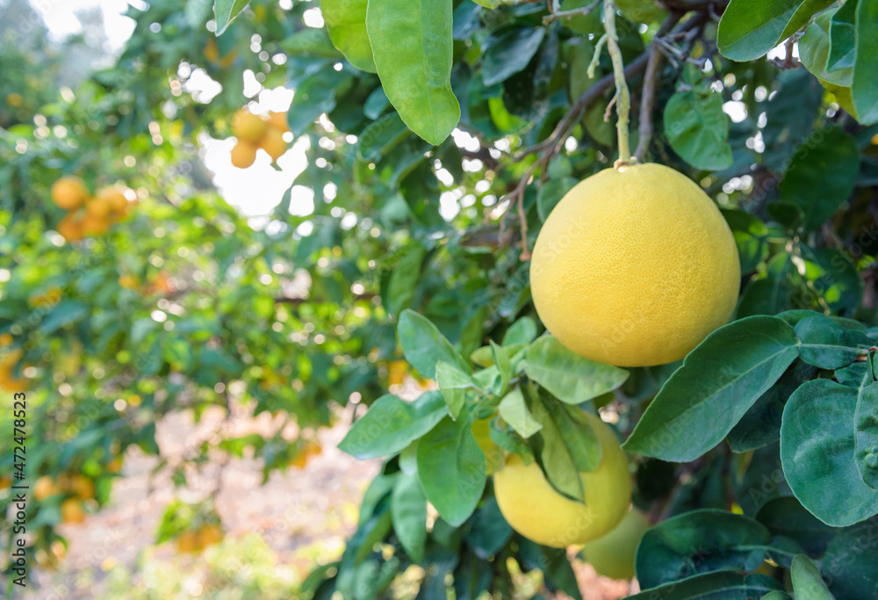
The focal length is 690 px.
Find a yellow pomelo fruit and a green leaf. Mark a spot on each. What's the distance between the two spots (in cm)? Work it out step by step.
Yellow pomelo fruit: pixel (634, 267), depth ≈ 46.3 cm
Green leaf: pixel (714, 388), depth ≈ 45.0 cm
Offset across the image ≈ 9.4 cm
Depth offset = 46.3 - 45.0 = 1.3 cm
Straight-line distance = √(offset across the image² + depth offset²) = √(9.4² + 1.3²) = 9.5 cm
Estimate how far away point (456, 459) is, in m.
0.537
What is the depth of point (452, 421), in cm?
55.3
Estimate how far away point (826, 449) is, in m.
0.410
